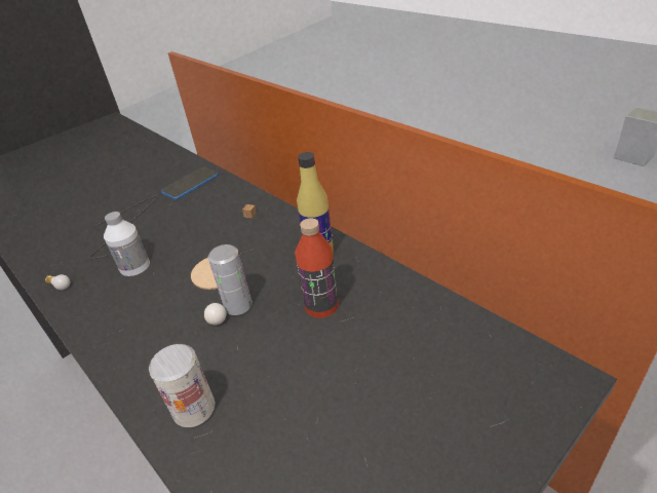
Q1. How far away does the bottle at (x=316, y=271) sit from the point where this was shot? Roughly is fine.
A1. The depth is 33 inches.

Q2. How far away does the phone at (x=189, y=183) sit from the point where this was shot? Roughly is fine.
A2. The depth is 52 inches.

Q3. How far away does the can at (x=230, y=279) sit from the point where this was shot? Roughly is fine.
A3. The depth is 34 inches.

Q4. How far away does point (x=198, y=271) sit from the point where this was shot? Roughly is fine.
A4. The depth is 41 inches.

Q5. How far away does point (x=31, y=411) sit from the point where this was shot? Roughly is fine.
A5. The depth is 73 inches.

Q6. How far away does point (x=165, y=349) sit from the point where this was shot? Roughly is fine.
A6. The depth is 28 inches.

